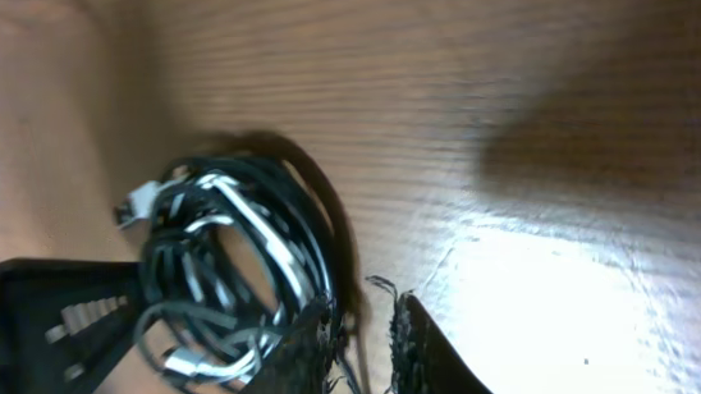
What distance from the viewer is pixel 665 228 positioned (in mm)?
100

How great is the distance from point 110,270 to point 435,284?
6.69 inches

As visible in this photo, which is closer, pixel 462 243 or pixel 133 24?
pixel 462 243

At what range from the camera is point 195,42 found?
187mm

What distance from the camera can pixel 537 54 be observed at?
0.351ft

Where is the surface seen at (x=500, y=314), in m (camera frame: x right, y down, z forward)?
(0.048, 0.037, 0.132)

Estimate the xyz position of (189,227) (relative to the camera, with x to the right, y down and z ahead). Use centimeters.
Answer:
(-7.6, 1.4, 19.7)

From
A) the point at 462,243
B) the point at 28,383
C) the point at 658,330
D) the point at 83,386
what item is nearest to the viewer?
the point at 658,330

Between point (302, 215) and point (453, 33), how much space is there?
0.084 meters

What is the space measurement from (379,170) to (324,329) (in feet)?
0.223

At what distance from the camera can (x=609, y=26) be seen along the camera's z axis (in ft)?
0.317

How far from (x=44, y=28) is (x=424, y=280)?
0.302 metres

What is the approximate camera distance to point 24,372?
0.167m

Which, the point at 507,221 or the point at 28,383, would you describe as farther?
the point at 28,383

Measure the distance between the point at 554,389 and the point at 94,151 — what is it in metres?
0.290

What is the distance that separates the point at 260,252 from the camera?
0.170 metres

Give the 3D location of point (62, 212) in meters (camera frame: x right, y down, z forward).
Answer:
(-0.234, 0.013, 0.336)

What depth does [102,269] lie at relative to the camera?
8.44 inches

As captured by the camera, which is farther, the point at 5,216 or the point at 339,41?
the point at 5,216

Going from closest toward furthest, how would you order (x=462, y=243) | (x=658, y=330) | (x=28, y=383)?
(x=658, y=330)
(x=462, y=243)
(x=28, y=383)

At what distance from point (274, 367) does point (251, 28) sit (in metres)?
0.138

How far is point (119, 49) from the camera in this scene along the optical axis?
22.6cm

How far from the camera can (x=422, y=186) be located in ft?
0.450
